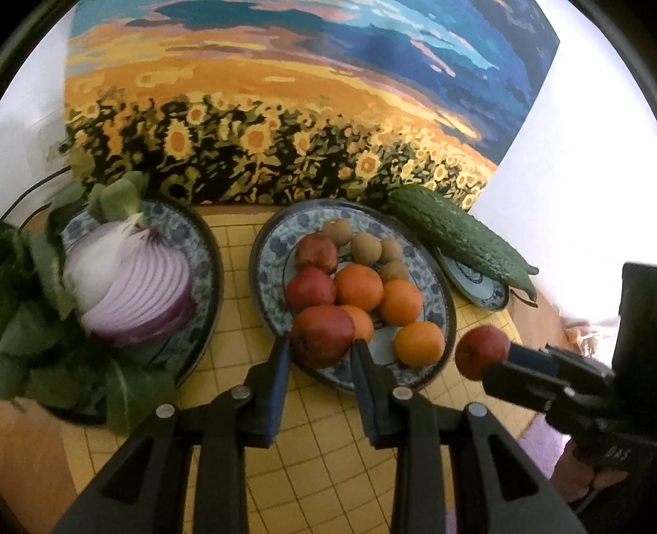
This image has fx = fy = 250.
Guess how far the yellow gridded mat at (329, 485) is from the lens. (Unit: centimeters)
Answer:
approx. 11 cm
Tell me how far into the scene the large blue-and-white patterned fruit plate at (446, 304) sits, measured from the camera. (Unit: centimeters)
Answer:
approx. 21 cm
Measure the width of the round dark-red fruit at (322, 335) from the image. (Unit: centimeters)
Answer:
approx. 3 cm
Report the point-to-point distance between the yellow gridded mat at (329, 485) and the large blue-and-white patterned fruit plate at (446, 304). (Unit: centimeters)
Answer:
approx. 17 cm
